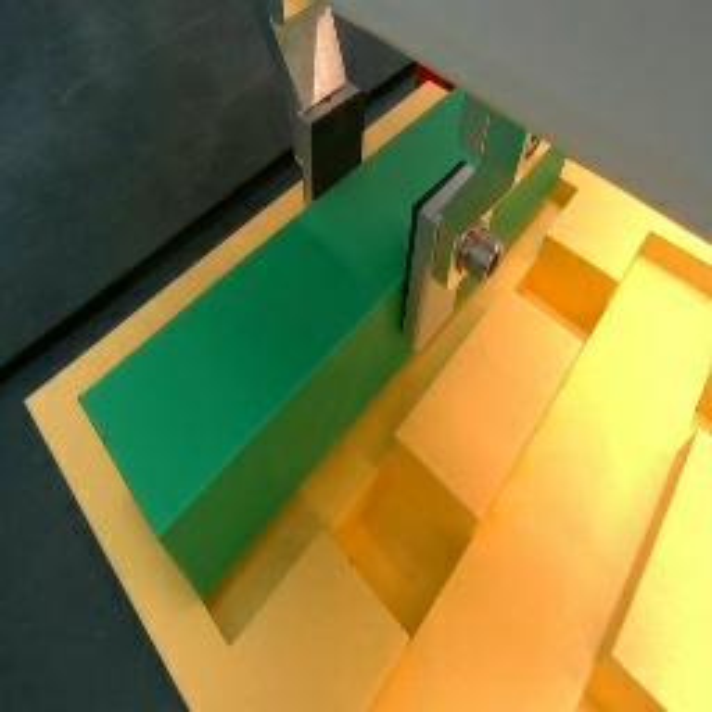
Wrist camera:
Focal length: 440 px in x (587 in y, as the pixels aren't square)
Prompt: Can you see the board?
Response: yes

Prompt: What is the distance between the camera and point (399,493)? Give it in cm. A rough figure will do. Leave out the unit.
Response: 16

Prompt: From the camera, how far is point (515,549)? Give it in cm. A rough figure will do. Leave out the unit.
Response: 13

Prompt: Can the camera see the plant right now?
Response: no

